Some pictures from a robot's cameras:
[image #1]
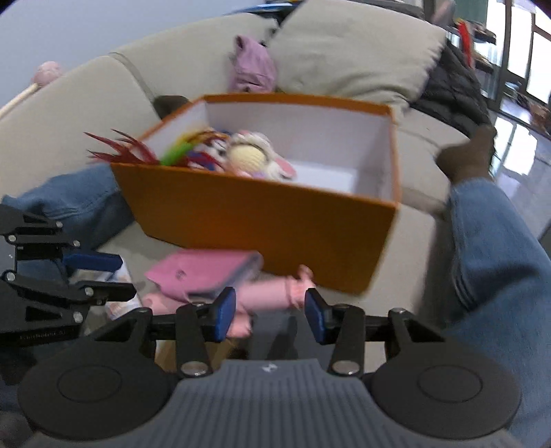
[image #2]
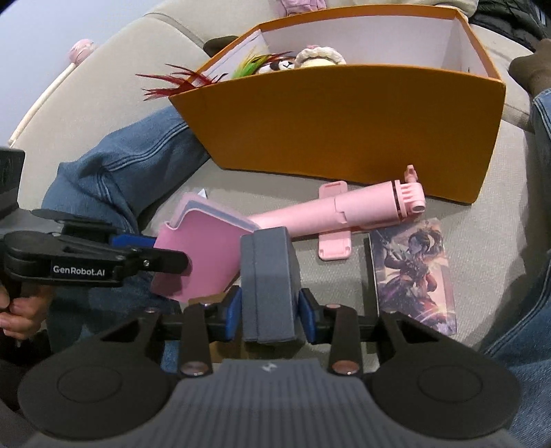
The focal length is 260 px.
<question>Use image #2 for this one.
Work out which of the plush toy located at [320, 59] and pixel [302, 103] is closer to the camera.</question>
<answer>pixel [302, 103]</answer>
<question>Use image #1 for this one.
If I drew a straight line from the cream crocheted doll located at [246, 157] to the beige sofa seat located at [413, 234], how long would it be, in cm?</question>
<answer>22.9</answer>
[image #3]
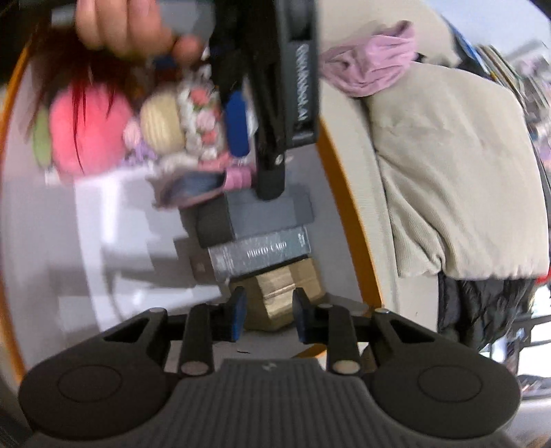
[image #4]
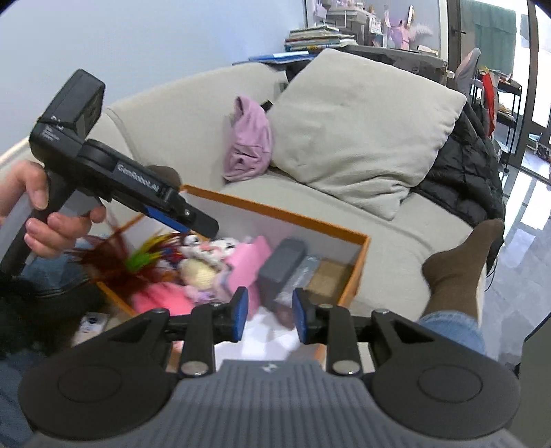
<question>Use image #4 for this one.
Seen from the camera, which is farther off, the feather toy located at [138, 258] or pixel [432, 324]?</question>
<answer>feather toy located at [138, 258]</answer>
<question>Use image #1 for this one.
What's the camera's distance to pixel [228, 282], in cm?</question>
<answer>21.5</answer>
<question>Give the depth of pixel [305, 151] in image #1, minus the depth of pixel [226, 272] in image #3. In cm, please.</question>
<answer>19.5</answer>
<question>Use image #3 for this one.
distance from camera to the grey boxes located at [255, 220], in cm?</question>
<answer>18.9</answer>
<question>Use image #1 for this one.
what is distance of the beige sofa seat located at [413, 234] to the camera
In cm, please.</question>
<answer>28.7</answer>
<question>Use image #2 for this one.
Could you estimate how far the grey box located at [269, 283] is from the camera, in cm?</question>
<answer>13.9</answer>
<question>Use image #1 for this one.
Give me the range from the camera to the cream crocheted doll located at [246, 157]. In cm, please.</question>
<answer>30.8</answer>
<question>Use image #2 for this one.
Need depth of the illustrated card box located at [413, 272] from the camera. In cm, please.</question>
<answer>15.8</answer>
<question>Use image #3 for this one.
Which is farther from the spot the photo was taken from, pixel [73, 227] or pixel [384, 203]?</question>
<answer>pixel [384, 203]</answer>
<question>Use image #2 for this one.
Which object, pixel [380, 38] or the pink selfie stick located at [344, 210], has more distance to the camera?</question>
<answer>pixel [380, 38]</answer>
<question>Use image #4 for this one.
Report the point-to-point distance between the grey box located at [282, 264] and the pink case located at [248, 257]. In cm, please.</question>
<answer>5.3</answer>
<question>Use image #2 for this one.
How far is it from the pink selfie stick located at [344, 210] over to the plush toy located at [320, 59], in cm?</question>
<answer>18.8</answer>
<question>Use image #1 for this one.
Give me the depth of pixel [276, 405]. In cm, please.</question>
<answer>4.6</answer>
